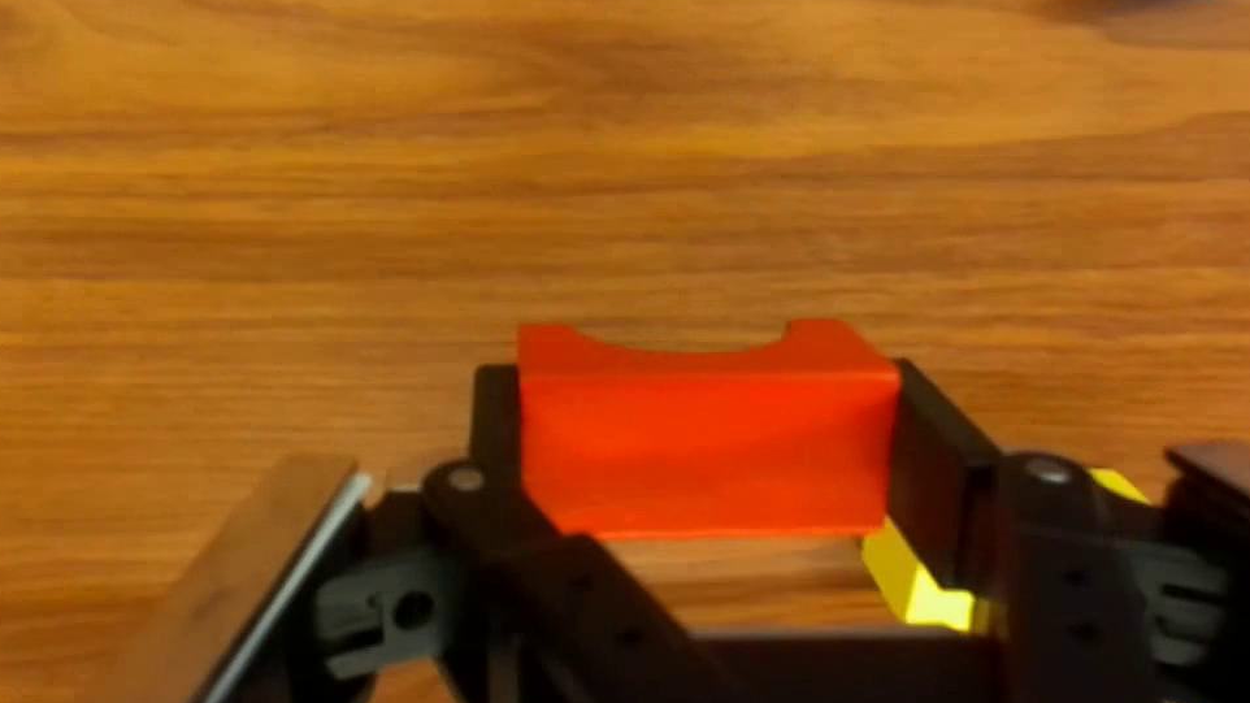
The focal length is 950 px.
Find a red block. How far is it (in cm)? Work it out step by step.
Position in the image: (706, 446)
Edge pixels: (708, 353), (711, 537)
Apparent size = √((711 − 708)² + (537 − 353)²) = 184 px
Physical size ≈ 3.0 cm
Depth = focal length × physical size ÷ apparent size = 950 × 3.0 ÷ 184 = 15.5 cm
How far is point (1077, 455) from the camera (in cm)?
24.8
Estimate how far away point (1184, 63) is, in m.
0.210
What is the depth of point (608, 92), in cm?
21.0
